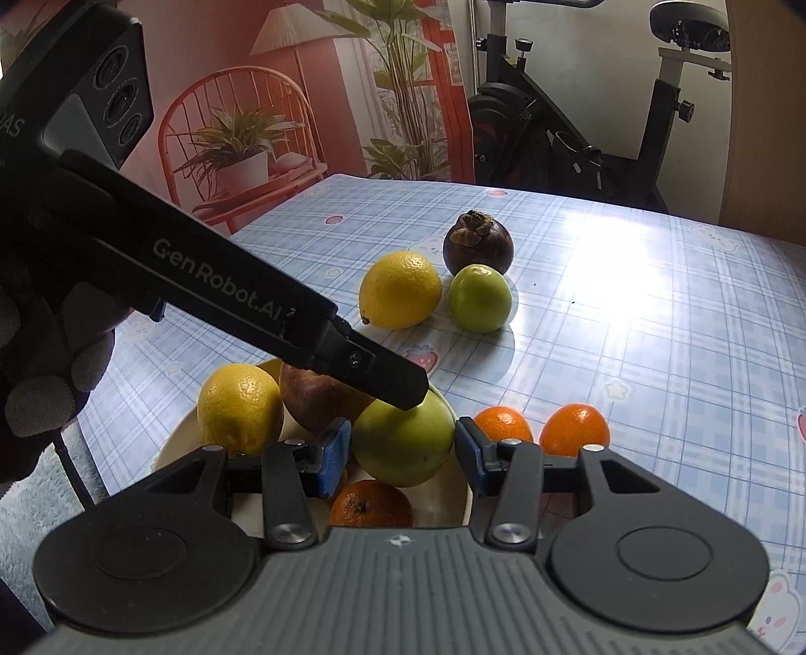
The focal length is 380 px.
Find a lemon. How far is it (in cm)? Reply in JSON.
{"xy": [401, 289], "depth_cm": 26.0}
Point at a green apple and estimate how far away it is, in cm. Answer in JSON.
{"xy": [479, 289], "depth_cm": 25.0}
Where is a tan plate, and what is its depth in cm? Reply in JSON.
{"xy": [443, 501], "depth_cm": 16.9}
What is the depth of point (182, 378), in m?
0.31
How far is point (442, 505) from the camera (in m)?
0.17
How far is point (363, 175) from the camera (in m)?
1.03
